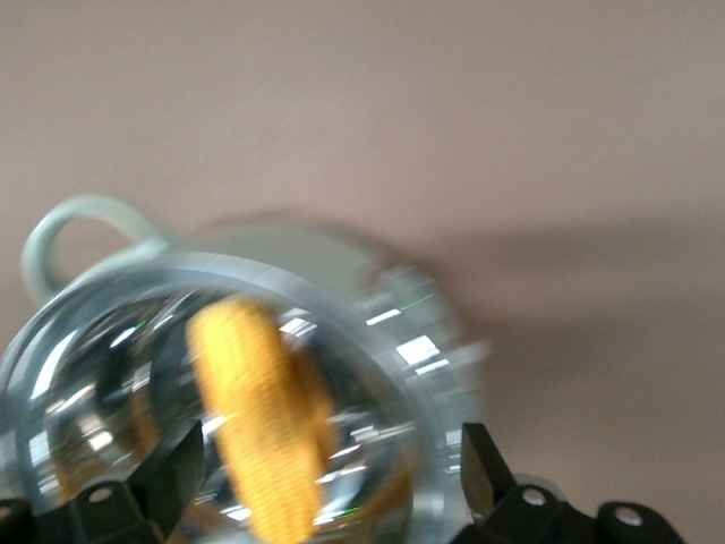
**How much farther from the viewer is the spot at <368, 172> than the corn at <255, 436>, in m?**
0.088

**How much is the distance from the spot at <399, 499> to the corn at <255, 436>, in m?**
0.079

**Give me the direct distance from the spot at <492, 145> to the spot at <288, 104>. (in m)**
0.139

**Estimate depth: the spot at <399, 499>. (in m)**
0.220

